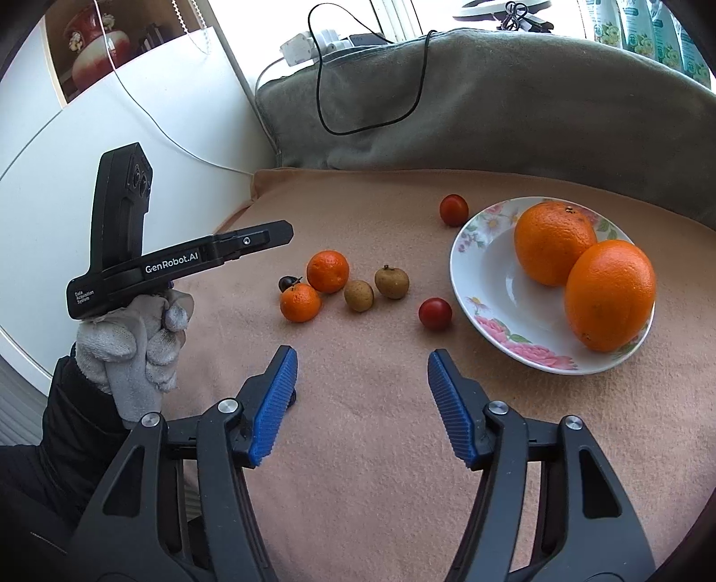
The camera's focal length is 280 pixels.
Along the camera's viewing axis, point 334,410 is 18.2 centimetres out.
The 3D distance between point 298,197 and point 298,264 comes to 17.3 centimetres.
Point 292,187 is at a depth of 46.3 centimetres.
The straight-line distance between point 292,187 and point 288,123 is 12.1 centimetres.
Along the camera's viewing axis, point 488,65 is 18.9 centimetres out.
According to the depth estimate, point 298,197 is 43.6 centimetres from the camera.
